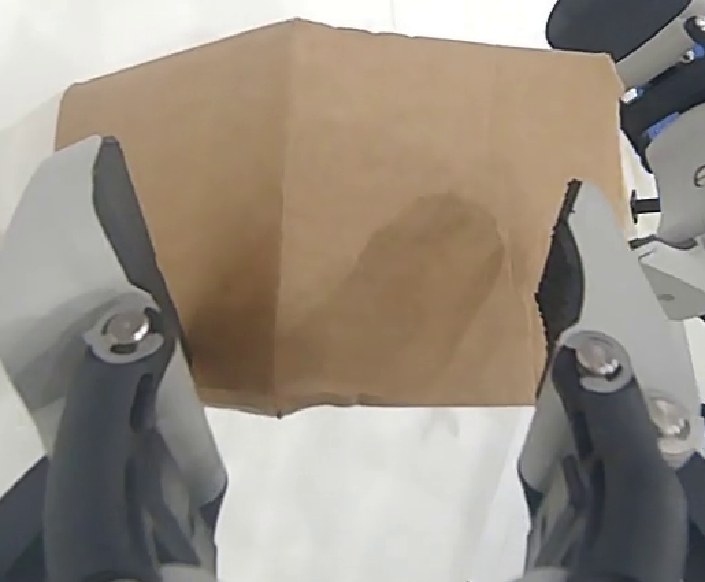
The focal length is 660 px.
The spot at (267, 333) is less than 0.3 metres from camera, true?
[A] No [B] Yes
[B]
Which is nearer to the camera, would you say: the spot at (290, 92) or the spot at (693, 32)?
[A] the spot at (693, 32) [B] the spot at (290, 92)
[B]
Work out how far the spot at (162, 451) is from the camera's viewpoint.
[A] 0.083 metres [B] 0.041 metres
[A]
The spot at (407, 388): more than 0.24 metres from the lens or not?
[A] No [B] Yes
[A]
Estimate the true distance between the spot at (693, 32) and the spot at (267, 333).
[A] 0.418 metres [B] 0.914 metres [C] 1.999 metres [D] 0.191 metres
[D]
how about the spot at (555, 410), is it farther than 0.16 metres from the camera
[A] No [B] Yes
[A]
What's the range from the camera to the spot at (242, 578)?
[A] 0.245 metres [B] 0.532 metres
[A]
